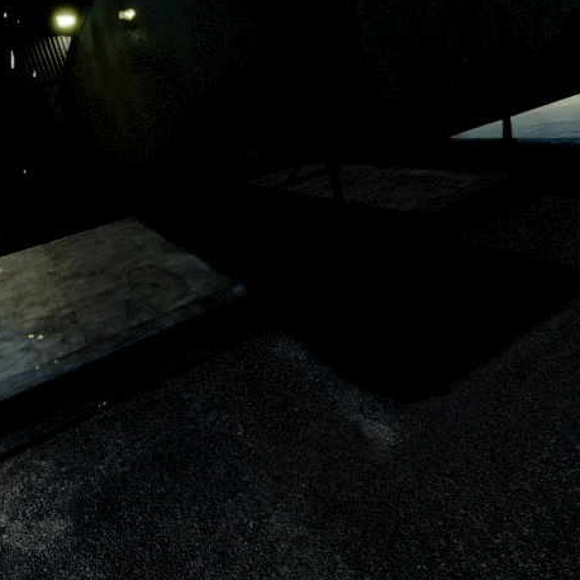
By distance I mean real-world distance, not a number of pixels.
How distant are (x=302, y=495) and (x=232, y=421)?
0.83 metres

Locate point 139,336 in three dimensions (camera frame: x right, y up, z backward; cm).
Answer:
(-149, -44, -389)

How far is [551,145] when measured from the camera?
8.11 m

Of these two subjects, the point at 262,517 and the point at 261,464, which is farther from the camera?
the point at 261,464

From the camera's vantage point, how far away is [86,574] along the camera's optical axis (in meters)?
2.28

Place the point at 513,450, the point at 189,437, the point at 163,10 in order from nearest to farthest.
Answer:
the point at 513,450 < the point at 189,437 < the point at 163,10

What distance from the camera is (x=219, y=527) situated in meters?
2.43

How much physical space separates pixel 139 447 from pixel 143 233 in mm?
4947

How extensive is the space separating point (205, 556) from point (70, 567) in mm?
790

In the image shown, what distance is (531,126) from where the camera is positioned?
398 inches

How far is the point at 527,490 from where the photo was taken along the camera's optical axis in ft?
7.96

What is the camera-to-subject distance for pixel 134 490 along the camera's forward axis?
8.91ft

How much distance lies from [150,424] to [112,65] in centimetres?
551

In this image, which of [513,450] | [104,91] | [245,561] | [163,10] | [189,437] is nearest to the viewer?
[245,561]

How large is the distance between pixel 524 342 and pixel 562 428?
903mm

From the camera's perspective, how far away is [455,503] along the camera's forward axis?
241 centimetres

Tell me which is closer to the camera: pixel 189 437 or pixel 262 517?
pixel 262 517

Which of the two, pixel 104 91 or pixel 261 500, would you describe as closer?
pixel 261 500

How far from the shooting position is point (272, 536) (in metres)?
2.35

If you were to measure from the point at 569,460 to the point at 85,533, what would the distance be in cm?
289

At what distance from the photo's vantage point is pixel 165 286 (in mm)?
4909

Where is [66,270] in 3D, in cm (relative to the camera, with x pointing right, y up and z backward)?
(-351, 32, -603)

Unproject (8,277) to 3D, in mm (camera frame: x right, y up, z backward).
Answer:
(-4550, 200, -6143)
